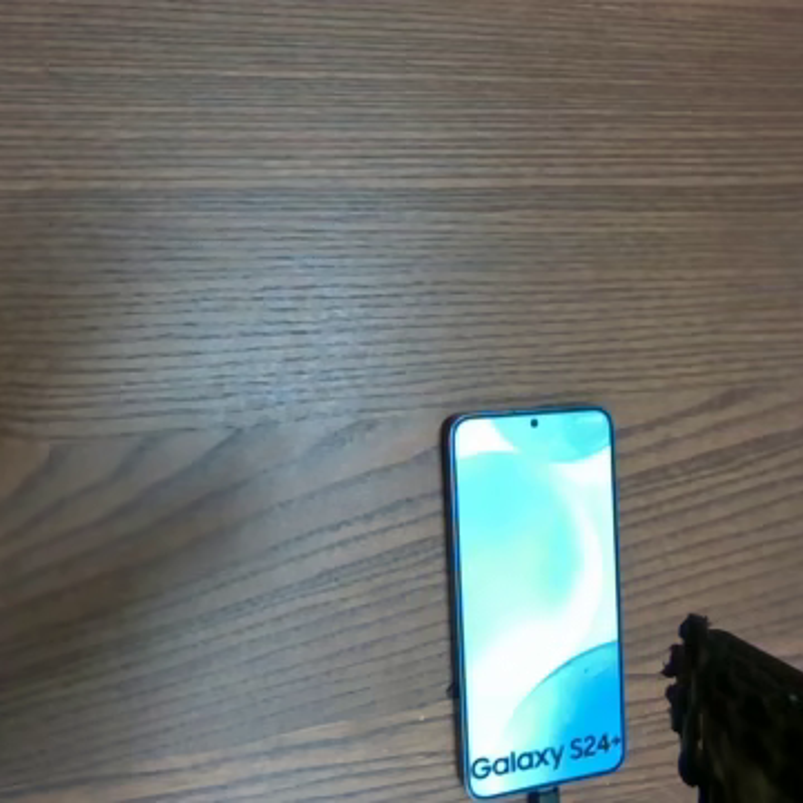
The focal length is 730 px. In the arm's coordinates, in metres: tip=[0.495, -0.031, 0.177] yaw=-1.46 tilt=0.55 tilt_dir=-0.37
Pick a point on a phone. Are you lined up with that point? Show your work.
Phone: pixel (529, 467)
Spot straight below the gripper: (200, 501)
Error right in the image ≈ 0.132 m
Error up in the image ≈ 0.013 m
Image right, in the arm's axes = (cos(yaw), sin(yaw)) = (cos(-1.46), sin(-1.46)) = (0.111, -0.994)
Image up, in the arm's axes = (-sin(yaw), cos(yaw)) = (0.994, 0.111)
Move = error right × image right + error up × image up = 0.132 × (0.111, -0.994) + 0.013 × (0.994, 0.111) = (0.028, -0.130) m
Goal = tip + move = (0.495, -0.031) + (0.028, -0.130) = (0.523, -0.161) m
Length of the move = √(0.028² + (-0.130)²) = 0.133 m
Lined up (within 0.02 m)? 0.133 ≥ 0.02, so no
